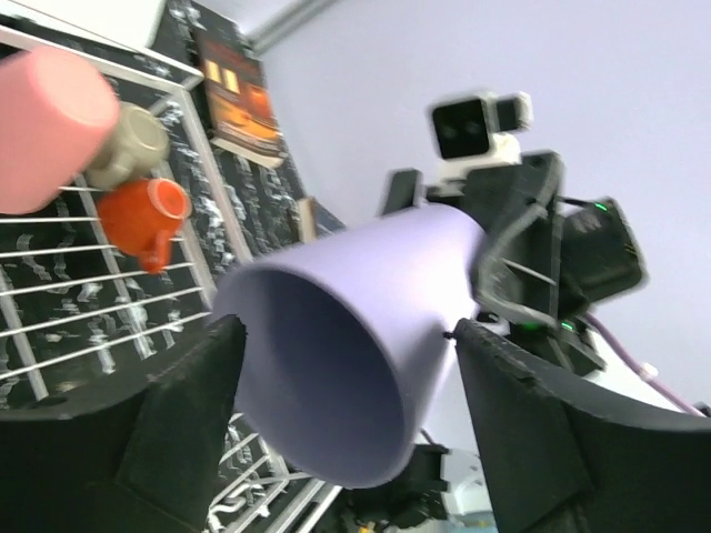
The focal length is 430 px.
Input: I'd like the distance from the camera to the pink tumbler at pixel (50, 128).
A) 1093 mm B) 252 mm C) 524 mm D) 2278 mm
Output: B
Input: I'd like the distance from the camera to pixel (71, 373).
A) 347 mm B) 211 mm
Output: A
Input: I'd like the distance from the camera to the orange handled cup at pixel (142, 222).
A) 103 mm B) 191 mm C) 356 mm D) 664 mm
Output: C
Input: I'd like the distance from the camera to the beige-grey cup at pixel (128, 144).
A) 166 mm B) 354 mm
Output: B
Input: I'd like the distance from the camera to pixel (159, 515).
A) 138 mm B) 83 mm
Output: B
